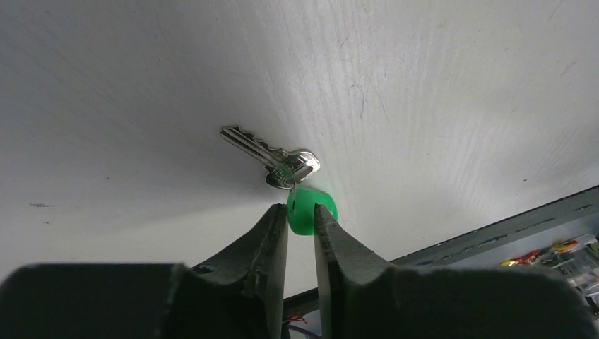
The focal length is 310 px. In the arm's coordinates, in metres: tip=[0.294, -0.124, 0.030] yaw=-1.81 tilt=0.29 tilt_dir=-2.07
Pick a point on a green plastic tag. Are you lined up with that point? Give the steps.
Green plastic tag: at (309, 197)
Going straight down, the gripper lands at: (295, 193)
Gap right in the picture ≈ 0.006 m
Gap up in the picture ≈ 0.000 m
Picture right, in the arm's axes = (cos(yaw), sin(yaw)) = (cos(-1.81), sin(-1.81)) = (-0.237, -0.972)
Picture up, in the arm's axes = (-sin(yaw), cos(yaw)) = (0.972, -0.237)
Move = gap right × picture right + gap up × picture up = 0.006 × (-0.237, -0.972) + 0.000 × (0.972, -0.237) = (-0.001, -0.006) m
Goal = tip + move = (0.294, -0.124) + (-0.001, -0.006) = (0.293, -0.130) m
Length of the move = √((-0.001)² + (-0.006)²) = 0.006 m
Lined up (within 0.02 m)? 0.006 < 0.02, so yes
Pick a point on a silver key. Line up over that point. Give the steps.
Silver key: at (292, 166)
Going straight down, the gripper lands at: (295, 193)
Gap right in the picture ≈ 0.000 m
Gap up in the picture ≈ 0.022 m
Picture right, in the arm's axes = (cos(yaw), sin(yaw)) = (cos(-1.81), sin(-1.81)) = (-0.237, -0.972)
Picture up, in the arm's axes = (-sin(yaw), cos(yaw)) = (0.972, -0.237)
Move = gap right × picture right + gap up × picture up = 0.000 × (-0.237, -0.972) + 0.022 × (0.972, -0.237) = (0.021, -0.005) m
Goal = tip + move = (0.294, -0.124) + (0.021, -0.005) = (0.315, -0.129) m
Length of the move = √(0.021² + (-0.005)²) = 0.022 m
Already lined up (within 0.02 m)? 0.022 ≥ 0.02, so no
